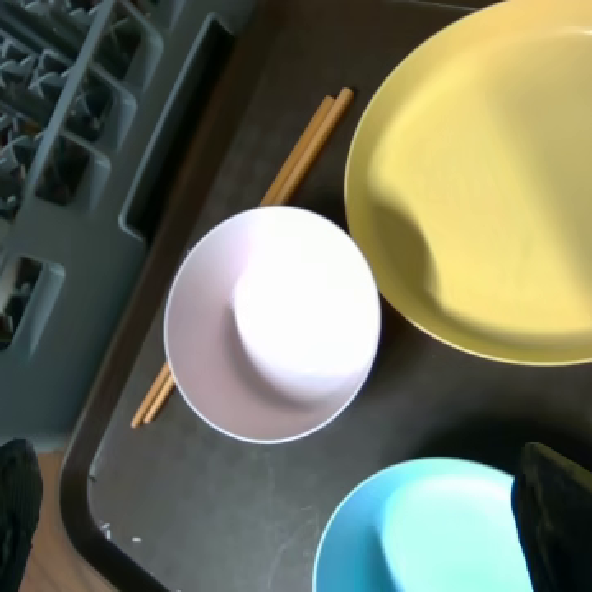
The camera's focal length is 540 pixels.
Does the TCP fall short of the white bowl at (x=272, y=313) after 100 mm along its heading? Return JSON. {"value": true}
Does the TCP fall short of the grey pegged dish rack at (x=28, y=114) after 690 mm along its heading? Return JSON. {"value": false}
Does the TCP fall short of the brown tray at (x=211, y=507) after 100 mm along its heading? Return JSON. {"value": true}
Does the TCP fall short of the plate at (x=564, y=180) after 130 mm along its heading? Return JSON. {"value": true}
Does the TCP fall short of the light-blue bowl at (x=418, y=536) after 200 mm along its heading? Return JSON. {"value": false}
Relative to my gripper, is the grey pegged dish rack on the left or the right? Return JSON. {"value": "left"}
Sideways, where's the plate at (x=564, y=180) compared to the fingertips, in millimeters? Return JSON. Count right as positive. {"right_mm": 145}
